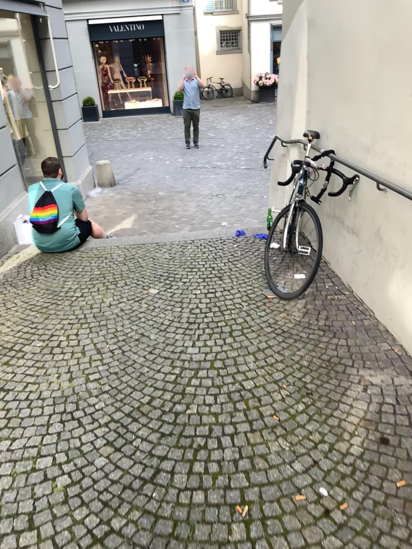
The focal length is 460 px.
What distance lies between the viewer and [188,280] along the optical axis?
11.8 feet

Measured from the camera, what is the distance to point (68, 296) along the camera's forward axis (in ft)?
11.4

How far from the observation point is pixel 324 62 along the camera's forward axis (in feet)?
11.2

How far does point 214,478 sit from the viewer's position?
1809mm

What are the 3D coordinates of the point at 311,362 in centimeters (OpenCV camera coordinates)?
(57, 51, 247)

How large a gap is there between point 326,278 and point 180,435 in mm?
1886

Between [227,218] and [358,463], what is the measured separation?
3.45 m

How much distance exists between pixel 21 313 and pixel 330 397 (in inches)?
85.9

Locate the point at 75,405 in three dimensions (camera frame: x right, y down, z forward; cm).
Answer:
(-64, 68, 227)

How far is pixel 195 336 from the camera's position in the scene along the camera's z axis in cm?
283

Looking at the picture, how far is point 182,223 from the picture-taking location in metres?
4.95

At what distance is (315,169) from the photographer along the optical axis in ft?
10.7

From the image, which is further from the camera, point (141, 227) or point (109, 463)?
point (141, 227)

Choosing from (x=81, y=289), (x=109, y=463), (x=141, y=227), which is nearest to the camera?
(x=109, y=463)

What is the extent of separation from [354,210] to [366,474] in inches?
68.1

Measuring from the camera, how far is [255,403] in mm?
2211

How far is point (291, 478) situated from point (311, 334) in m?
1.08

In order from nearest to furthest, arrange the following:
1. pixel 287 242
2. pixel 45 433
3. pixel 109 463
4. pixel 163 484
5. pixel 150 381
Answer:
pixel 163 484, pixel 109 463, pixel 45 433, pixel 150 381, pixel 287 242

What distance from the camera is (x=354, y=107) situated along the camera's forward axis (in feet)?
9.49

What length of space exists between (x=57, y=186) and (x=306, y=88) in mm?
2407

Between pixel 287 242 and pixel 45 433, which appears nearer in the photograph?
pixel 45 433

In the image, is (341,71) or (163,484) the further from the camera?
(341,71)

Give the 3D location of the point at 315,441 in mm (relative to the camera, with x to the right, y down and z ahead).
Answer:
(468, 735, 1949)
